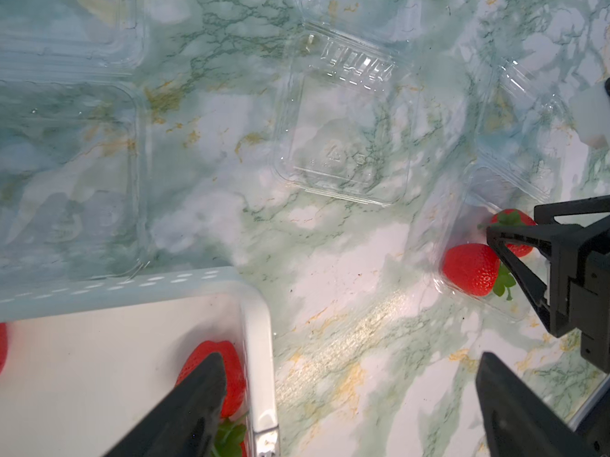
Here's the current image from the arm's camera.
Question: Question for the scene: gripper goes 300 mm ahead in its facing direction — is the strawberry at pixel (x=509, y=216) still beyond it? True or false?
Answer: False.

Question: Is the gripper currently to the right of the strawberry at pixel (x=509, y=216), so that it must move left? True or false?
Answer: False.

